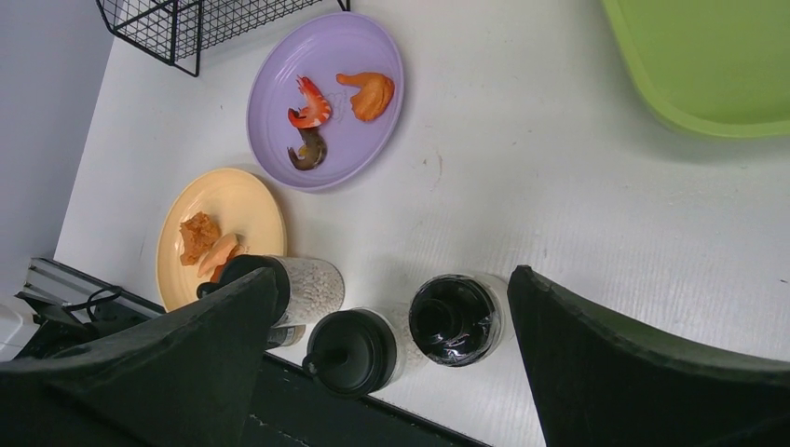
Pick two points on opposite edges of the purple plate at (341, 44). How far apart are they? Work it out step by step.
True size ≈ 19.6 cm
Opposite edges: (261, 165), (390, 36)
Size in the image = √((390 - 261)² + (165 - 36)²) = 182 px
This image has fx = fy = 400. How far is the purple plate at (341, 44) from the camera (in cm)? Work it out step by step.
Depth = focal length × true size / size in the image = 400 × 19.6 / 182 = 43.1 cm
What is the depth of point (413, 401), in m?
0.37
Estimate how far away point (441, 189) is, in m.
0.38
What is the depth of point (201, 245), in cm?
47.2
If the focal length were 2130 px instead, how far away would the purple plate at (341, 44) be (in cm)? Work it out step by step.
Depth = focal length × true size / size in the image = 2130 × 19.6 / 182 = 229.4 cm
